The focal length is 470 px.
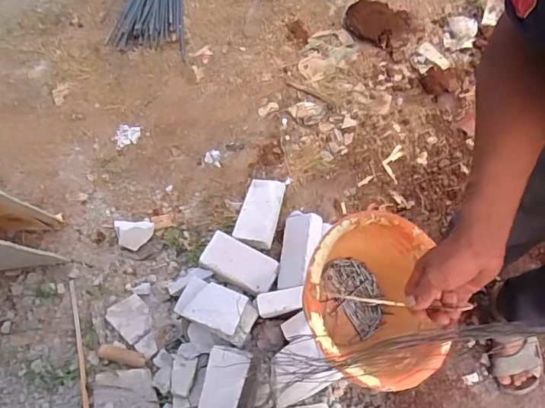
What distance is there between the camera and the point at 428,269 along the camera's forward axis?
20.58 inches

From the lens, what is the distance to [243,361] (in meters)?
1.13

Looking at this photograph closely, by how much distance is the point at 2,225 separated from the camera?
127.6 centimetres

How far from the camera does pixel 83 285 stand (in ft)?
4.30

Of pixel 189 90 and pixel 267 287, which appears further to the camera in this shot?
pixel 189 90

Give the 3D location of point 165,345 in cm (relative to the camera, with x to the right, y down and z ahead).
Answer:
(-27.8, 36.6, 121.3)

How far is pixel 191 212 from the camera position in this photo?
137.3 centimetres

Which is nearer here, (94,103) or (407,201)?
(407,201)

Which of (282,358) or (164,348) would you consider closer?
(282,358)

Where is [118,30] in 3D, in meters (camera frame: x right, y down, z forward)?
(-0.506, -0.568, 1.534)

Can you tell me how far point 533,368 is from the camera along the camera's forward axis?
3.482 feet

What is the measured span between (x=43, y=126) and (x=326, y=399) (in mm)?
1140

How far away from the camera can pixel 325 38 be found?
5.095ft

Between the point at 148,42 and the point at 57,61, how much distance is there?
317mm

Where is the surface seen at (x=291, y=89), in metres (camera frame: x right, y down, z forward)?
(0.059, -0.362, 1.476)

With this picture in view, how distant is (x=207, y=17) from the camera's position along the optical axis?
5.264 ft

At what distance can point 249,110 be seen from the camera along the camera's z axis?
145.6 centimetres

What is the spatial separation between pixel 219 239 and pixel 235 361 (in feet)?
1.03

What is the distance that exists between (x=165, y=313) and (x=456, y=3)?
1352mm

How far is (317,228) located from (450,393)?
49.1 centimetres

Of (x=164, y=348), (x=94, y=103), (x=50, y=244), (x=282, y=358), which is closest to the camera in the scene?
(x=282, y=358)

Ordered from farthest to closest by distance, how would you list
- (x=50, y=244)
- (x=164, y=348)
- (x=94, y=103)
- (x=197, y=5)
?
1. (x=197, y=5)
2. (x=94, y=103)
3. (x=50, y=244)
4. (x=164, y=348)

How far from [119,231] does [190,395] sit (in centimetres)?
48.2
